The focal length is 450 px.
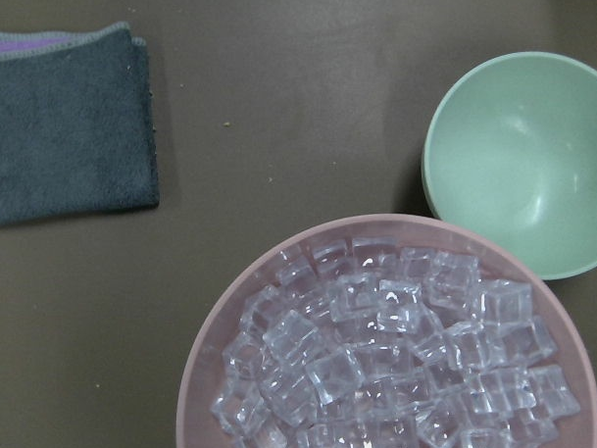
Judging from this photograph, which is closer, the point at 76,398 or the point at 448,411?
the point at 448,411

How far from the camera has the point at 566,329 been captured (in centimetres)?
21.8

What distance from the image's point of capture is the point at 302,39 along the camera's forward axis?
12.76 inches

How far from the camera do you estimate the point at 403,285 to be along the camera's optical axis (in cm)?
24.9

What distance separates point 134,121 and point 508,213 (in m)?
0.264

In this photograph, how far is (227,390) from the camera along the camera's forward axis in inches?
9.76

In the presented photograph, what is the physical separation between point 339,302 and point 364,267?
0.024m

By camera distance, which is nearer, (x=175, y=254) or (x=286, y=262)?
(x=286, y=262)

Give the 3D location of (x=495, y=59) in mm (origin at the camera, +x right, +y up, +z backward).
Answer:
(116, 97, -266)

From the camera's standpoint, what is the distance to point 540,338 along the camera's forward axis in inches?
8.90

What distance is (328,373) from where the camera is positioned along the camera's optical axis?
25.7cm

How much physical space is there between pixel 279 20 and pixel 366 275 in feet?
0.646

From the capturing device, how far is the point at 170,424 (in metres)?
0.304

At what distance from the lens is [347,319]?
0.254 m

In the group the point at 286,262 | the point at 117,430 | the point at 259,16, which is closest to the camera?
the point at 286,262

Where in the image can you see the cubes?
[376, 362]

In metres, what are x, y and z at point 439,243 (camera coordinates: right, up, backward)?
(0.074, -0.010, -0.237)

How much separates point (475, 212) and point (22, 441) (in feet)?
1.127
